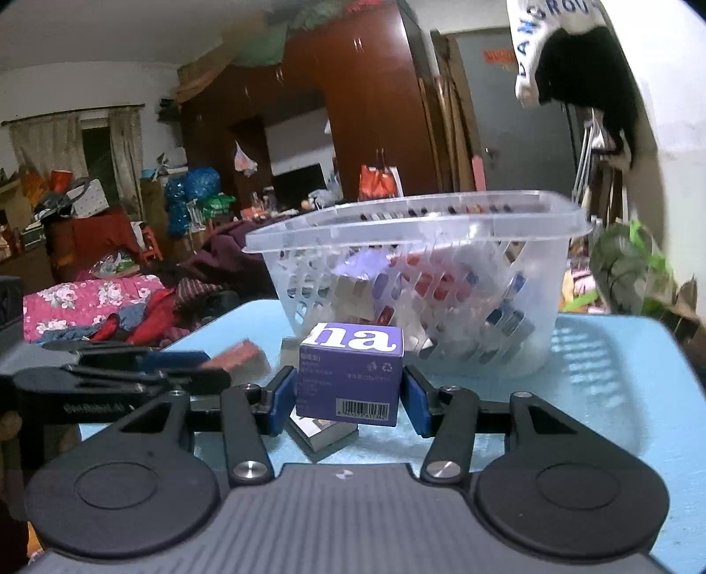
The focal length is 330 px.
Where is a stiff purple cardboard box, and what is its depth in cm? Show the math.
Location: (349, 365)
Edge pixels: (299, 368), (401, 377)
Apparent size = sqrt((401 - 299)^2 + (377 - 368)^2) = 102 px
Real size: about 3.8 cm
Depth = focal length * real size / apparent size = 330 * 3.8 / 102 = 12.3 cm
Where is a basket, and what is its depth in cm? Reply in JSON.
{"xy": [467, 272], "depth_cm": 21.4}
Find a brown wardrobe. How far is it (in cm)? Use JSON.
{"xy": [366, 62], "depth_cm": 205.5}
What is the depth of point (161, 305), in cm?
107.7
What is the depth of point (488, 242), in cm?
19.3
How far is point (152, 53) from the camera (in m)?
2.622
